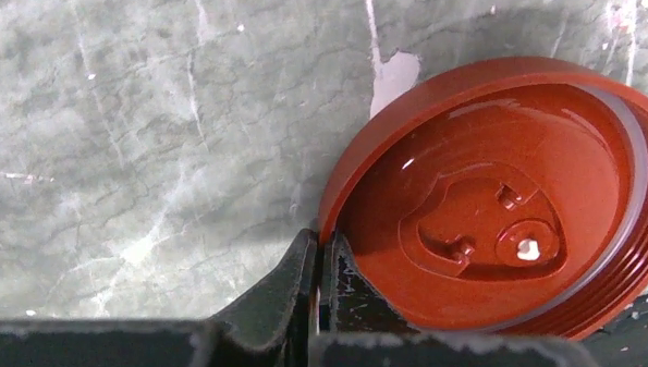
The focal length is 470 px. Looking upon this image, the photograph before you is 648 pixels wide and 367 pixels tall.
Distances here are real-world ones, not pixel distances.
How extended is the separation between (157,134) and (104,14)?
0.032 metres

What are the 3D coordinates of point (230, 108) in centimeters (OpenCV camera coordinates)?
(-2.5, -2.0, 12.9)

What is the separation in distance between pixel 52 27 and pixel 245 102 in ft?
0.157

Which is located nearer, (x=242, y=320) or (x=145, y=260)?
(x=242, y=320)

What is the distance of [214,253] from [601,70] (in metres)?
0.135

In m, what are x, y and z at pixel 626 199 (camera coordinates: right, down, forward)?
(0.103, 0.006, 0.153)

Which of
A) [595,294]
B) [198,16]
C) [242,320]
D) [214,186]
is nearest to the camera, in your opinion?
[242,320]

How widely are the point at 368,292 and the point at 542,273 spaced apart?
3.98 inches

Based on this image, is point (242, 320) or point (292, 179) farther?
point (292, 179)

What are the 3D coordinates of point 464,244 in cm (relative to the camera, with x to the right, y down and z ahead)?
(4.8, 2.1, 15.8)

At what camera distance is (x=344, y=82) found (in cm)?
13.0

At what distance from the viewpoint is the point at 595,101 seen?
133 millimetres

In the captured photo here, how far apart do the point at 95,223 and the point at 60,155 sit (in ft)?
0.076

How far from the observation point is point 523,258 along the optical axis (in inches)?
6.35

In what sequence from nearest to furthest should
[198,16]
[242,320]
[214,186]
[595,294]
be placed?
[242,320], [198,16], [214,186], [595,294]

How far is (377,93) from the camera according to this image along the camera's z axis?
134mm

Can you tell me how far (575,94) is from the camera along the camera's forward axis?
13.2cm

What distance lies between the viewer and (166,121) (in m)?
0.128

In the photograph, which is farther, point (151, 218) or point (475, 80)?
point (151, 218)

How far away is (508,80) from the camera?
0.116 m

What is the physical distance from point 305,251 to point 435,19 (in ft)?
0.232

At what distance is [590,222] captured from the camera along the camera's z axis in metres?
0.156

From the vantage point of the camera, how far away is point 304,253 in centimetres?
11.9
